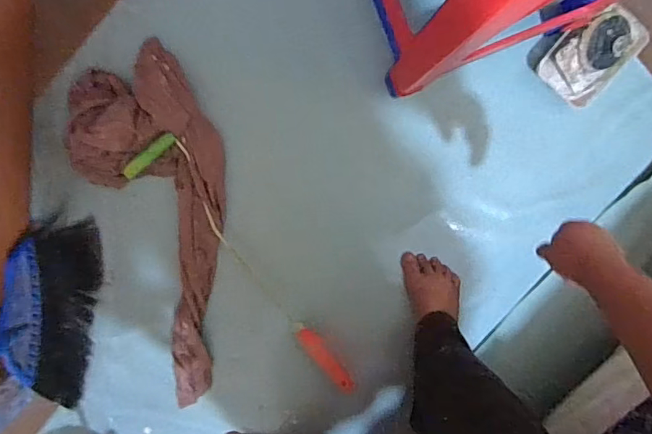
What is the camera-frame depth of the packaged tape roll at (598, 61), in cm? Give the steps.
Edge pixels: (630, 12), (552, 91)
Real size across the view ≈ 19.7 cm
Apparent size = √((630 − 552)² + (91 − 12)²) = 111 px
Focal length ≈ 480 px
Depth = focal length × real size ÷ apparent size = 480 × 19.7 ÷ 111 = 85.2 cm
